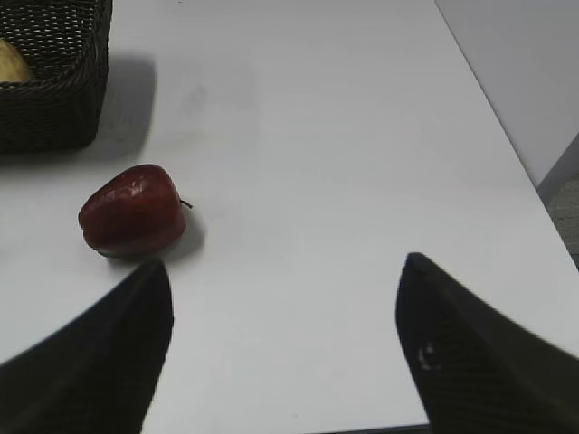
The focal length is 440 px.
what depth is pixel (431, 14) at
A) 32.8 cm
B) 61.8 cm
B) 61.8 cm
What distance is pixel (71, 277) from the camera at?
A) 17.3 cm
B) 36.9 cm
B) 36.9 cm
From the camera's point of view, which is nearer: pixel (310, 419) or pixel (508, 382)?
A) pixel (310, 419)
B) pixel (508, 382)
B) pixel (508, 382)
depth from camera for pixel (181, 138)
A) 46.8 cm
B) 91.7 cm
A) 46.8 cm
Give me the depth of pixel (72, 220).
A) 19.8 cm
B) 40.4 cm
C) 82.7 cm
B) 40.4 cm
I'm wondering how far pixel (23, 413) is from pixel (310, 419).
A) 61.1 cm
B) 27.8 cm
C) 294.9 cm
D) 134.2 cm
B) 27.8 cm
